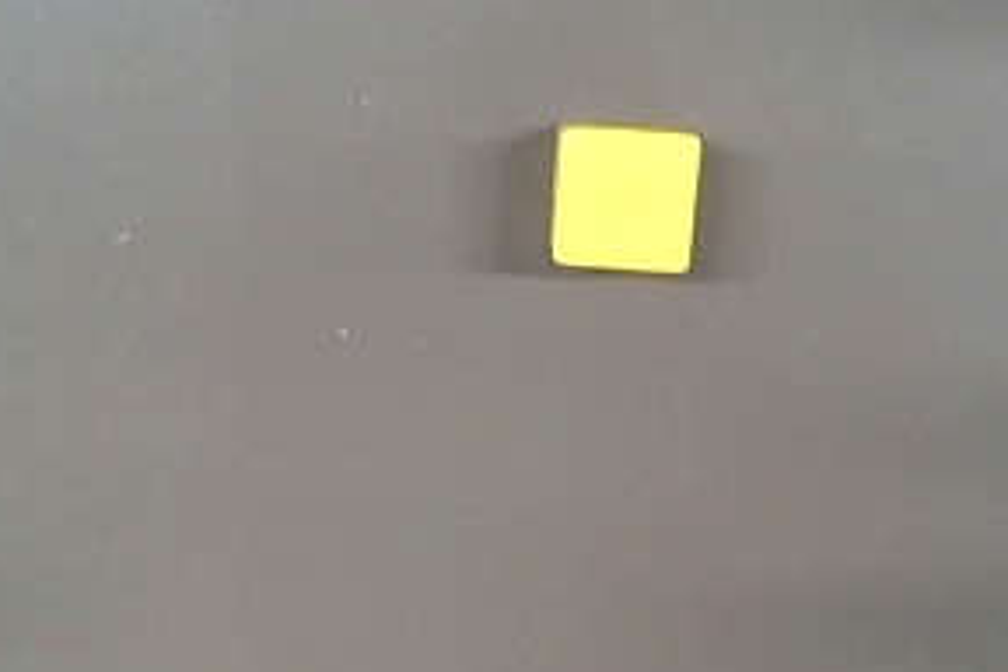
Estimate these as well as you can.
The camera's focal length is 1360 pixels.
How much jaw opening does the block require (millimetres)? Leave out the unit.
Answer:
54
